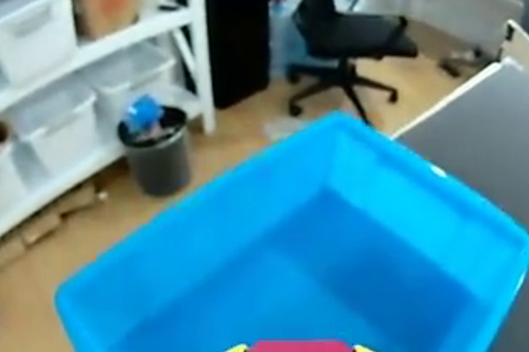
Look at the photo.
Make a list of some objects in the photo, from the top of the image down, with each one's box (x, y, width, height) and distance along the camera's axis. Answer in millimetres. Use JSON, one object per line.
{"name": "white plastic container", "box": [81, 42, 94, 94], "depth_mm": 1148}
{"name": "white plastic container", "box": [12, 76, 89, 99], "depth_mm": 934}
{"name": "gray trash can", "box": [118, 106, 74, 91], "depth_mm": 1109}

